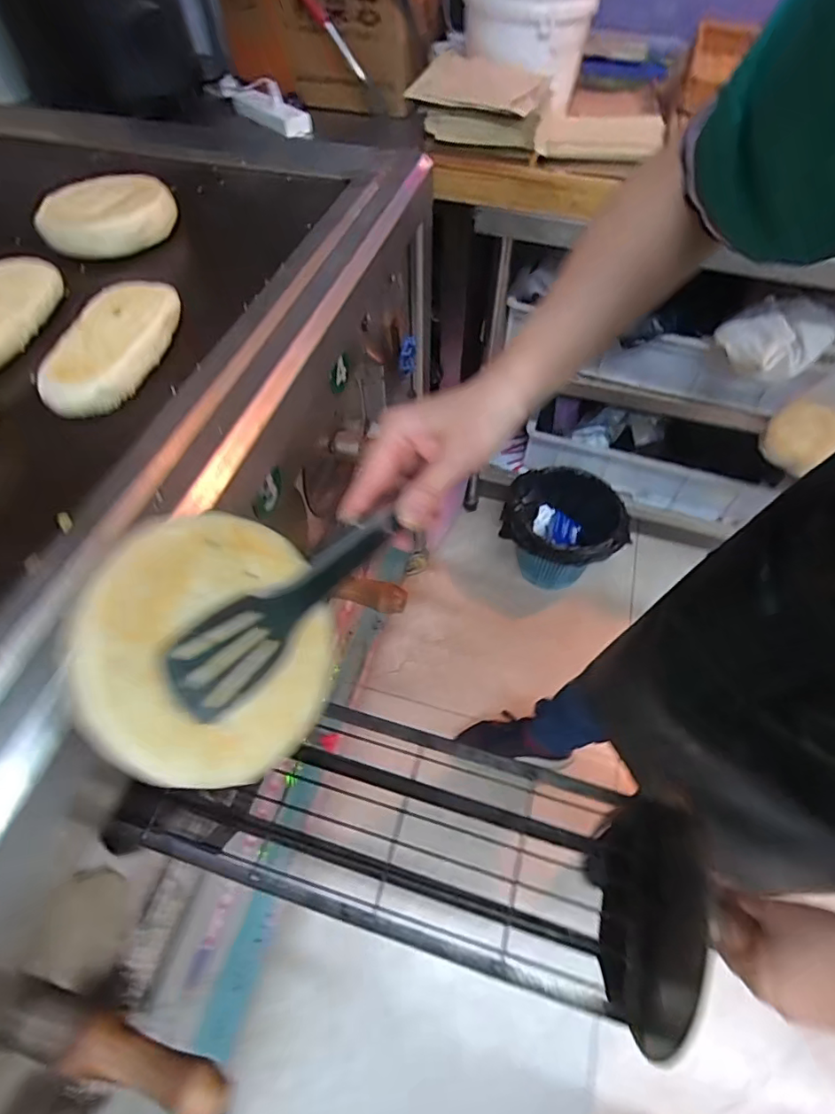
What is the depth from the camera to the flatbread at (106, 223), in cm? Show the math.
Edge pixels: (33, 225), (178, 210)
Physical size across the view: about 14.7 cm
Apparent size = sqrt((178 - 33)^2 + (225 - 210)^2) = 146 px
Focal length: about 540 px
Distance = focal length * physical size / apparent size = 540 * 14.7 / 146 = 54.4 cm
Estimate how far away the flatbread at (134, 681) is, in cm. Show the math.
Edge pixels: (200, 514), (200, 789)
Physical size across the view: about 12.4 cm
Apparent size = 789 - 514 = 275 px
Distance = focal length * physical size / apparent size = 540 * 12.4 / 275 = 24.3 cm
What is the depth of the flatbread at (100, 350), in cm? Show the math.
Edge pixels: (163, 283), (57, 415)
Physical size across the view: about 13.4 cm
Apparent size = sqrt((163 - 57)^2 + (415 - 283)^2) = 169 px
Distance = focal length * physical size / apparent size = 540 * 13.4 / 169 = 42.8 cm
